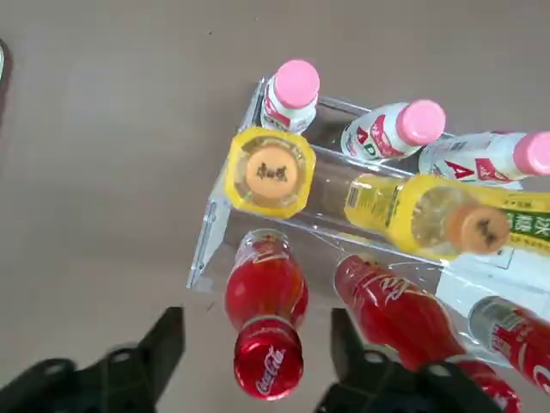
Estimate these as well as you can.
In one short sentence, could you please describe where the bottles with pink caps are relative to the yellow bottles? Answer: The bottles with pink caps are next to the yellow bottles, in the row behind them.
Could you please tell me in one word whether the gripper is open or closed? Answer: Open
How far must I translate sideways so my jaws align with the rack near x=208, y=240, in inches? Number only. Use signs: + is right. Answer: -2
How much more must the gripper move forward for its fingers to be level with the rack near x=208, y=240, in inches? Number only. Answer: 5
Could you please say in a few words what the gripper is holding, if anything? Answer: Nothing at all
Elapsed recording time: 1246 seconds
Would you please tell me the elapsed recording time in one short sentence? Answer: The elapsed recording time is 1246 seconds.
